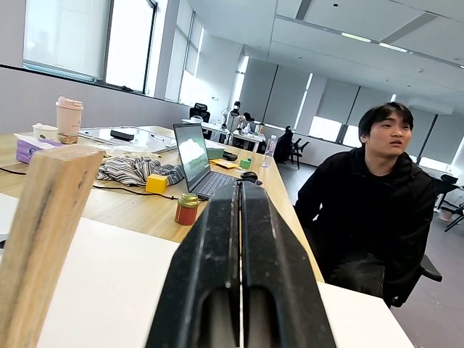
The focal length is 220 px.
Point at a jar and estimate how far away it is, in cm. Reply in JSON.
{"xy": [187, 203], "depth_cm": 55.8}
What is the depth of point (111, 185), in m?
0.68
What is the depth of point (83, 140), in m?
1.07
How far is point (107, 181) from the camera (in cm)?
70.2
